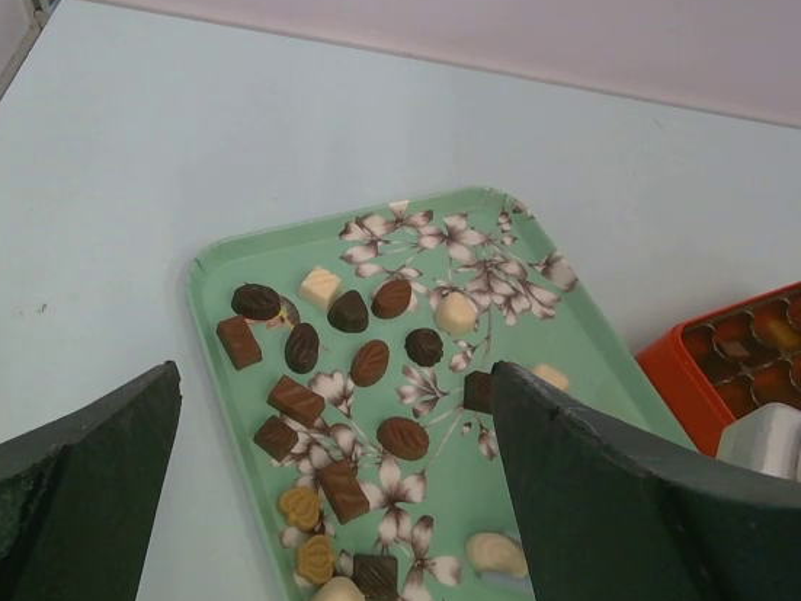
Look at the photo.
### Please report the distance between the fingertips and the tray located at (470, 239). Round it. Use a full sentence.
The tray located at (470, 239) lies roughly 37cm from the fingertips.

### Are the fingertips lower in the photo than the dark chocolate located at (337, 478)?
No.

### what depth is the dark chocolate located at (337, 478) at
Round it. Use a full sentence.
The dark chocolate located at (337, 478) is at a depth of 35cm.

